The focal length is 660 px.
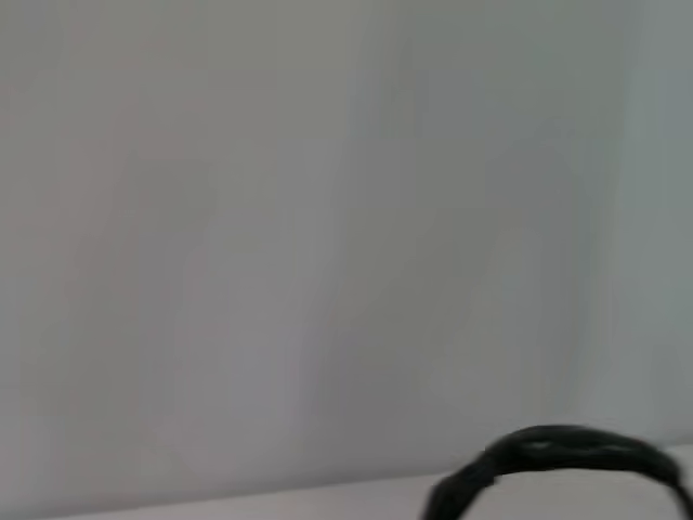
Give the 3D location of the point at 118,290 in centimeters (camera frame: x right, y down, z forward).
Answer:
(-15.0, 1.9, 45.2)

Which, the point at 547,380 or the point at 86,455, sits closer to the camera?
the point at 86,455

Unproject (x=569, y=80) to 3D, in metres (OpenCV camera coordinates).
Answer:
(0.192, -0.153, 0.557)

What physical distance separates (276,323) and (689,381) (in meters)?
0.471

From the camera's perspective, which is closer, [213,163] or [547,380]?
[213,163]

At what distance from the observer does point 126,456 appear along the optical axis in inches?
18.92

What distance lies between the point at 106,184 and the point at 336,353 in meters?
0.216

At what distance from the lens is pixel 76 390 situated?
457 mm

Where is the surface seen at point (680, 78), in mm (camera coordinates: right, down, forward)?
(308, -167, 602)

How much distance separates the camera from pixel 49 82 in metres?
0.400

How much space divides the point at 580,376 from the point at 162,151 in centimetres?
44.2

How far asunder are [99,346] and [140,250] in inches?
2.82

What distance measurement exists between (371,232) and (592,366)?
28.2 cm

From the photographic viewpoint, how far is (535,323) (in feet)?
1.976

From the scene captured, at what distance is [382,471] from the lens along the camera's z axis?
0.567 meters

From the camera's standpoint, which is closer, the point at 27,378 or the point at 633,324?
the point at 27,378

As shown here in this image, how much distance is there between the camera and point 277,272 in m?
0.493

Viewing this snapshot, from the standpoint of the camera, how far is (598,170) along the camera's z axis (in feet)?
1.939

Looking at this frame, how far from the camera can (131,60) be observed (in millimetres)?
416

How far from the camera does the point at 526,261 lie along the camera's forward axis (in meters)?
0.583

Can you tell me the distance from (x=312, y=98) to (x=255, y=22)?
0.210 ft
